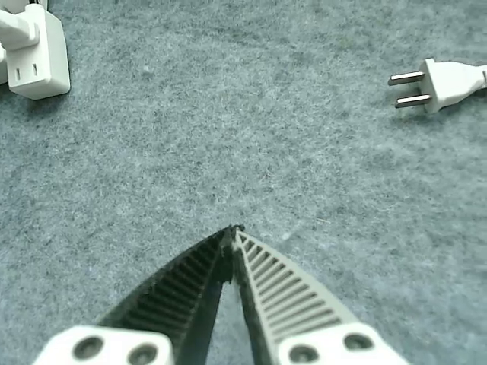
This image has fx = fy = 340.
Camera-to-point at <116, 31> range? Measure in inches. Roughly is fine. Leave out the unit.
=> 9
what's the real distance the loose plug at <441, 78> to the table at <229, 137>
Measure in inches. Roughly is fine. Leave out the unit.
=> 4
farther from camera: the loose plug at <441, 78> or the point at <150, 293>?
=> loose plug at <441, 78>
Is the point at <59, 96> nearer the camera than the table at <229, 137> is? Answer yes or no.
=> No.
